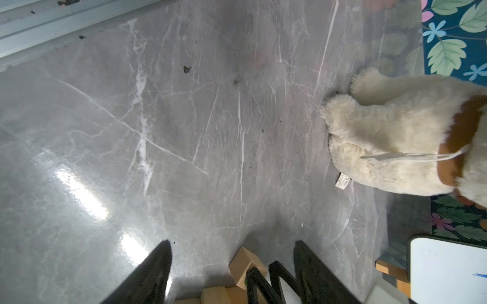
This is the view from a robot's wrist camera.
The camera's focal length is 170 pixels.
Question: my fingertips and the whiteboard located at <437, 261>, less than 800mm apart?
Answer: yep

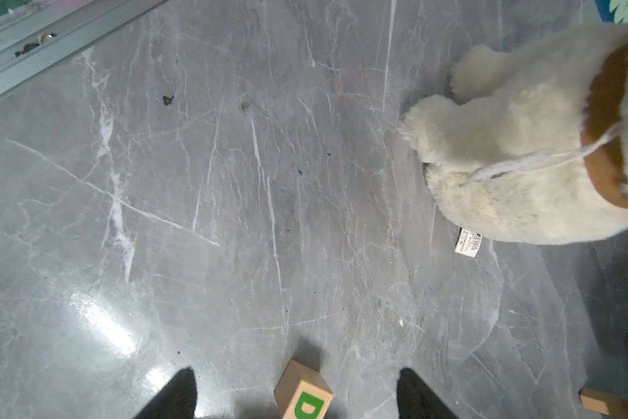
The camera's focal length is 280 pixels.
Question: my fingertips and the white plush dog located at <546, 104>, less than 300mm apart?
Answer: yep

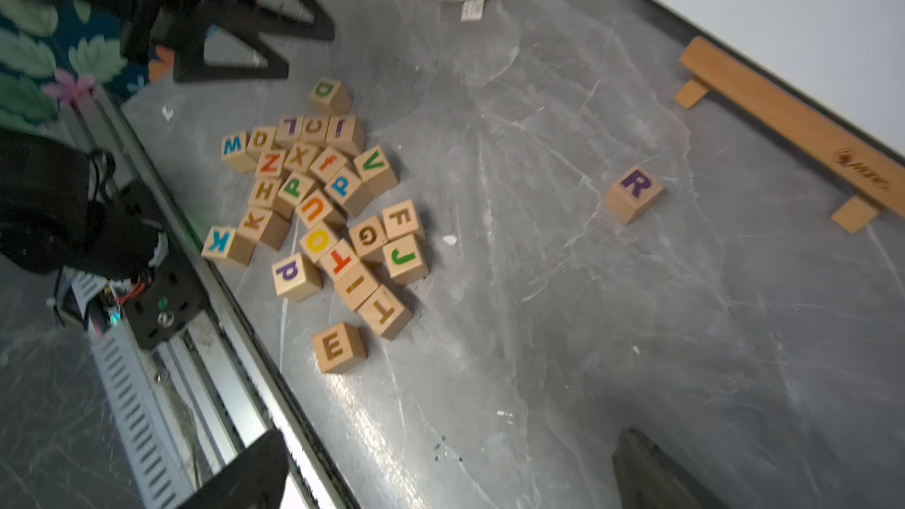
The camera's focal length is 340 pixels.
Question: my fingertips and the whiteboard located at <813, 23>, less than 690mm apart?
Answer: yep

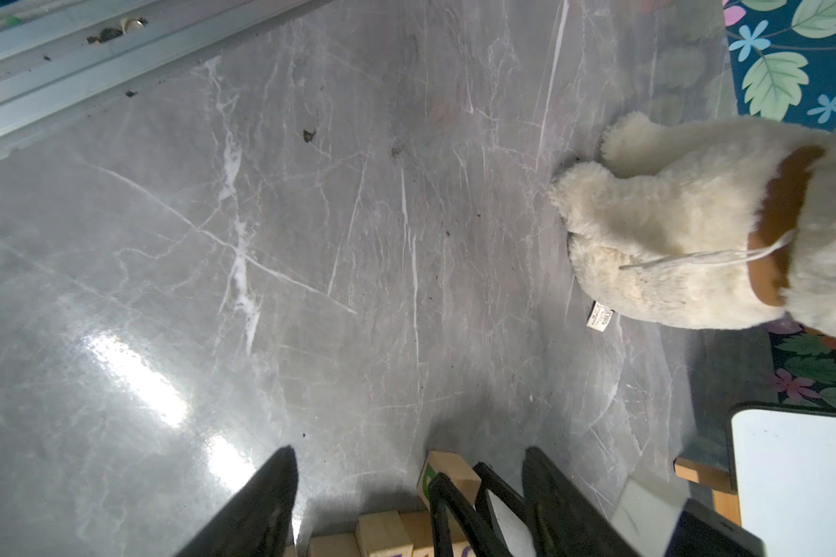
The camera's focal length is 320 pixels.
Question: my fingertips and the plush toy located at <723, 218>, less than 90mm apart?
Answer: nope

